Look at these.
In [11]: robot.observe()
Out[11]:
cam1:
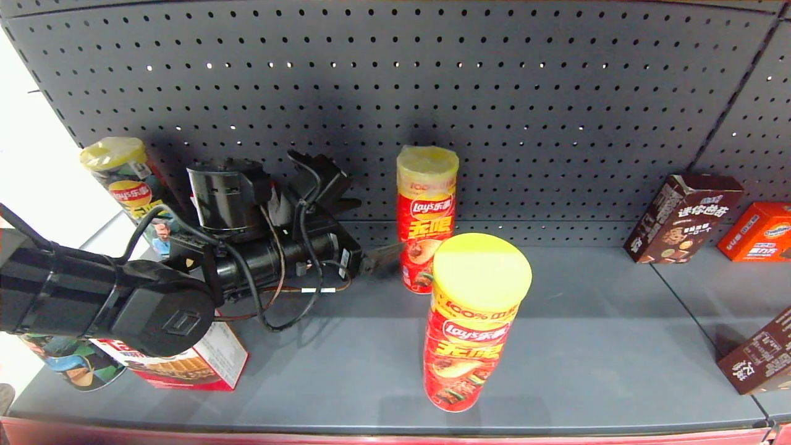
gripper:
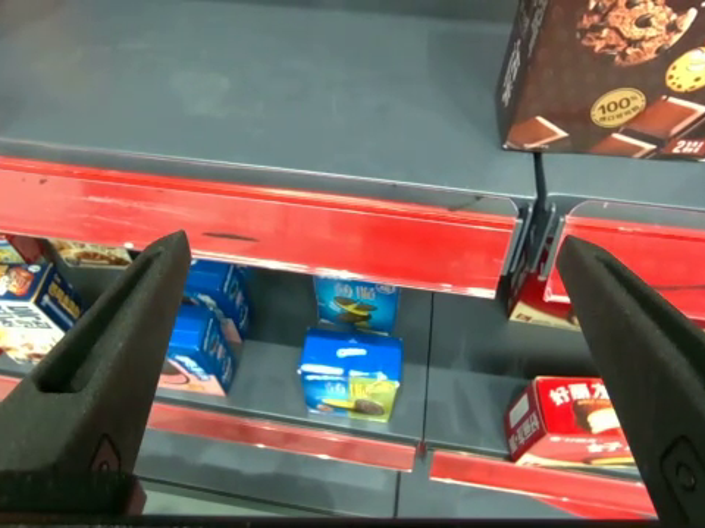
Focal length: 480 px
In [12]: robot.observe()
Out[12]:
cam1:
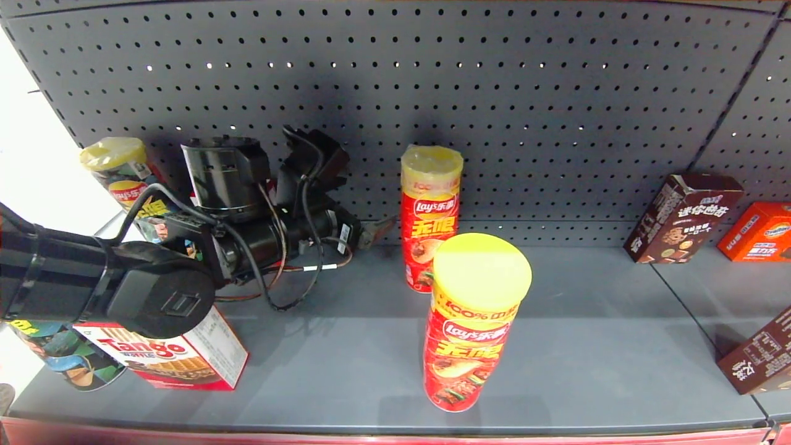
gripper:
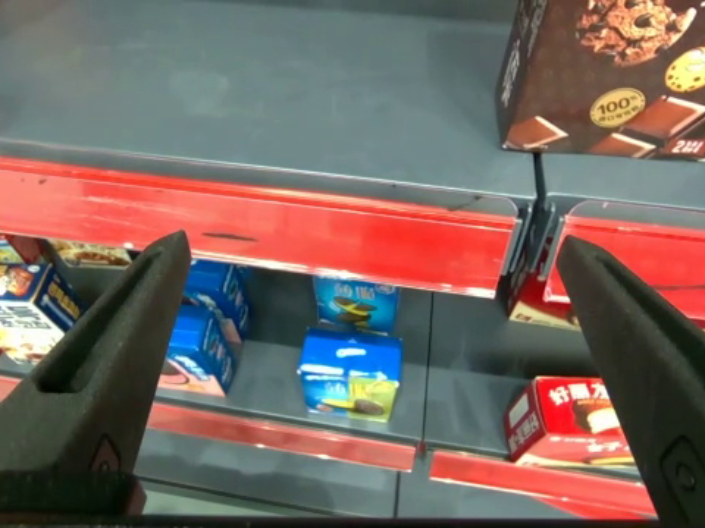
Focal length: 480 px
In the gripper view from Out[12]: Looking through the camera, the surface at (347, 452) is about 545 millimeters away.
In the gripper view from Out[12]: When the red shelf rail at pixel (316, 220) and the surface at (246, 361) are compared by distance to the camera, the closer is the red shelf rail at pixel (316, 220).
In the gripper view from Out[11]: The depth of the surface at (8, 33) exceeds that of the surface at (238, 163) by 62 millimeters.
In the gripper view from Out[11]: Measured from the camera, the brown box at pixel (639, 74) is 184 millimeters away.
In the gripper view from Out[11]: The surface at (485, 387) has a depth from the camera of 550 millimeters.
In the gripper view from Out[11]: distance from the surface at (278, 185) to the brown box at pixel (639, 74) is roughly 150 millimeters
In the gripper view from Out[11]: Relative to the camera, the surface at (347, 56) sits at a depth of 260 millimeters.
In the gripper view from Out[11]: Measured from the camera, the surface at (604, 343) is 103 millimeters away.
